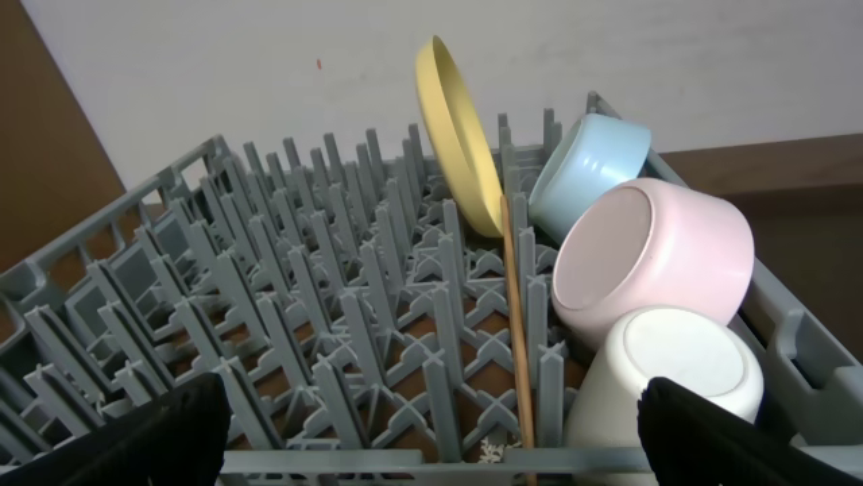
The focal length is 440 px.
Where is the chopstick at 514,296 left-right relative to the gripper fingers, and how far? Right 0.054 meters.
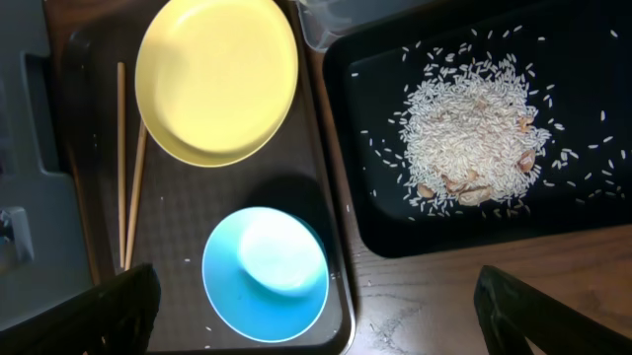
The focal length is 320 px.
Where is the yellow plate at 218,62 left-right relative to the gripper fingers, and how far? Left 0.101 meters.
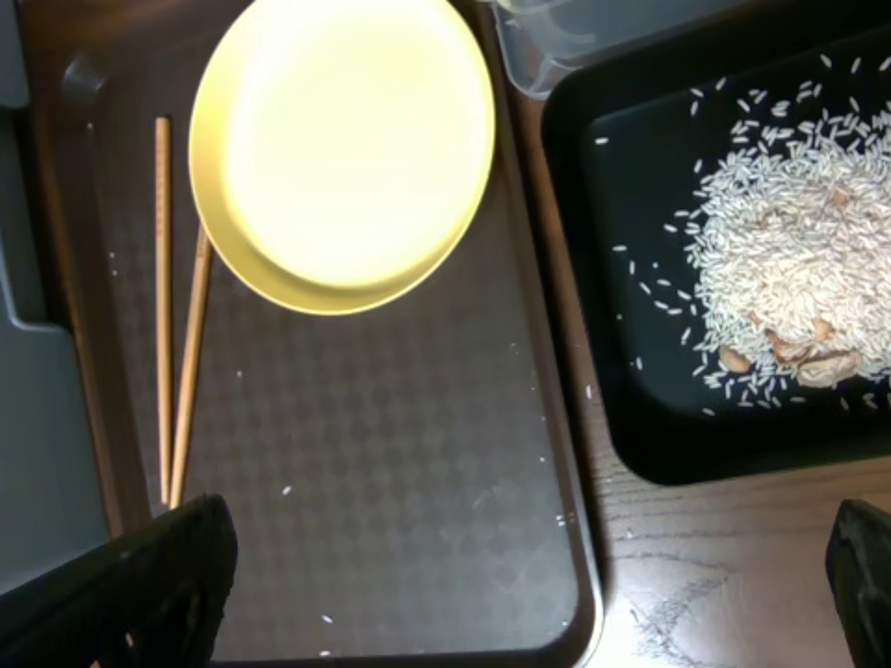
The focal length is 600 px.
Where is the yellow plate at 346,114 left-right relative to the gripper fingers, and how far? Left 0.101 meters.
